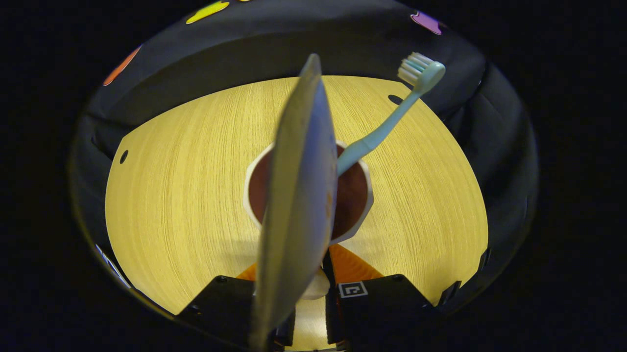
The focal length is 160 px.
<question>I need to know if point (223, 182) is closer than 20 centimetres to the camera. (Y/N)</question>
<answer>N</answer>
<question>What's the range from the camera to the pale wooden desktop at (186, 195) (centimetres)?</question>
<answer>23.9</answer>
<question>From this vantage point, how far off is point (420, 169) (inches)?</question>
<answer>11.2</answer>
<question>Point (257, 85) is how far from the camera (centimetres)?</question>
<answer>36.2</answer>
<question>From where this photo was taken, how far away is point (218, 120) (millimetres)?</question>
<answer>308</answer>
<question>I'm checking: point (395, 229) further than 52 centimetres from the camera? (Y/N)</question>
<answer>N</answer>
